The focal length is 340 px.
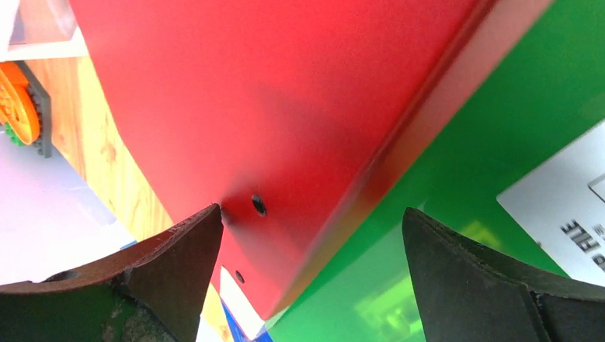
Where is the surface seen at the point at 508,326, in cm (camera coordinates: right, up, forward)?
(4.2, -3.2, 6.6)

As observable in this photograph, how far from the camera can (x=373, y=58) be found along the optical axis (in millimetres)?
66

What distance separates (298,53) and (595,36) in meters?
0.10

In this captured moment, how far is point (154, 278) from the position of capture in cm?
8.4

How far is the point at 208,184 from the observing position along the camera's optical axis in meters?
0.15

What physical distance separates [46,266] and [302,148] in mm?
473

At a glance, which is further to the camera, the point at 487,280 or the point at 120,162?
the point at 120,162

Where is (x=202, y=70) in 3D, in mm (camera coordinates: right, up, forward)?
(-34, 34, 115)

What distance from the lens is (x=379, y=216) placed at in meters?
0.18

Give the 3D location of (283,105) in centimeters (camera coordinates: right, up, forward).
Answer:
(-0.5, 1.8, 9.1)

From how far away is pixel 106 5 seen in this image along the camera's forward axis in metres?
0.16

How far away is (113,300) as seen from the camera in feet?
0.22

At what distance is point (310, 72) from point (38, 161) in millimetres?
598

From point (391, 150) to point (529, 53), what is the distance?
0.08 m

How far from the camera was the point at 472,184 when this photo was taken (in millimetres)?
141

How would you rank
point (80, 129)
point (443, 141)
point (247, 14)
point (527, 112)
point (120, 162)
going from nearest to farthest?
point (247, 14) < point (527, 112) < point (443, 141) < point (120, 162) < point (80, 129)

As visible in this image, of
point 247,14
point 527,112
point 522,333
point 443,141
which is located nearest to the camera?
point 522,333

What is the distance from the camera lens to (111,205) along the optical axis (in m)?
0.45

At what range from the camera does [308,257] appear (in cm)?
11.8

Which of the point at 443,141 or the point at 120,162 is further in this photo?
the point at 120,162

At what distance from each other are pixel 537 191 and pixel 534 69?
0.04 metres

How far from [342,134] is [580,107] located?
92 millimetres

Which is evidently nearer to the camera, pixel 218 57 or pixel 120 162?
pixel 218 57
